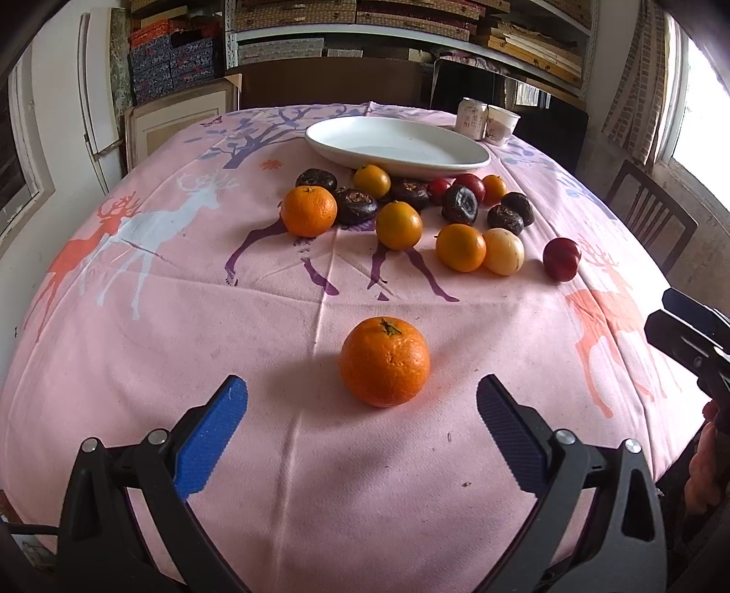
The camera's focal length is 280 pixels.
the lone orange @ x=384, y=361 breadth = 1.7 inches
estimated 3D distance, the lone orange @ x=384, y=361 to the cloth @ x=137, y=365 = 6.2 inches
